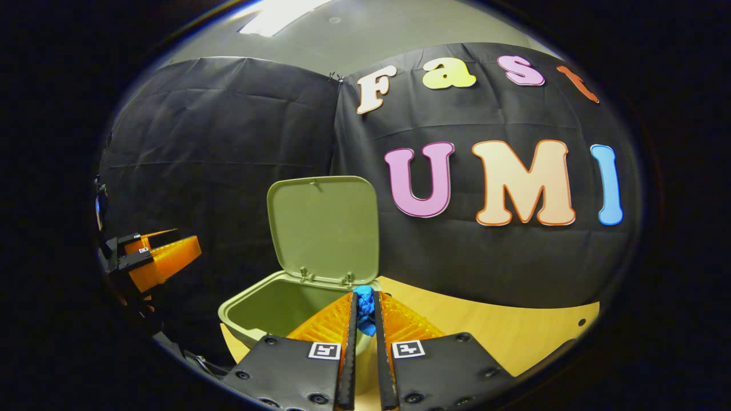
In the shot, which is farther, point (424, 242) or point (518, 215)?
point (424, 242)

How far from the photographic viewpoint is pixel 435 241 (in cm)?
67.7

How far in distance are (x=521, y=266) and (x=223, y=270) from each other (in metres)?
1.226

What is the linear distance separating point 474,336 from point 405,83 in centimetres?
113.7

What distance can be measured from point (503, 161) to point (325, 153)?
87.8 centimetres

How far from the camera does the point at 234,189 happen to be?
0.695 m

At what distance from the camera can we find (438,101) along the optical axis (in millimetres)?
542

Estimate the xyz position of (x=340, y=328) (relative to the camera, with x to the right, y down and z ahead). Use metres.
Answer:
(-0.012, 0.067, 0.090)

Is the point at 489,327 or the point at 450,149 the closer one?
the point at 489,327

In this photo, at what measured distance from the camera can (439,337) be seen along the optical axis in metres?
0.066

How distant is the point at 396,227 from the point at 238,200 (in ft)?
2.399

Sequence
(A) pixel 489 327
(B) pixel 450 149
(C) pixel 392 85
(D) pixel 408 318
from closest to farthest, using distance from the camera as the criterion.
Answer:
(D) pixel 408 318, (A) pixel 489 327, (B) pixel 450 149, (C) pixel 392 85

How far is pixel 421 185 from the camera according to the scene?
68.2 cm

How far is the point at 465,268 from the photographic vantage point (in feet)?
1.961

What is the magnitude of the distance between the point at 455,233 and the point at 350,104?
0.947m

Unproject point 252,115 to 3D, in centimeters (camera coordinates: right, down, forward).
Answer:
(-53.6, -59.7, 64.8)

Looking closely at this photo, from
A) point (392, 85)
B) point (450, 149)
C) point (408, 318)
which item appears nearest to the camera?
point (408, 318)

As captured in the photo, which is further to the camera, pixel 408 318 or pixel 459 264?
pixel 459 264

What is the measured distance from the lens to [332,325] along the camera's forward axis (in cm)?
9.3

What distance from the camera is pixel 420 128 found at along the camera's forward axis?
2.068ft

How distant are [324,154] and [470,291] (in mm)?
1041

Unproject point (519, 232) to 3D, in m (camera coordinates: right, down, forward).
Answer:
(0.492, 0.030, 0.439)

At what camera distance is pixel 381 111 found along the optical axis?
0.746 metres
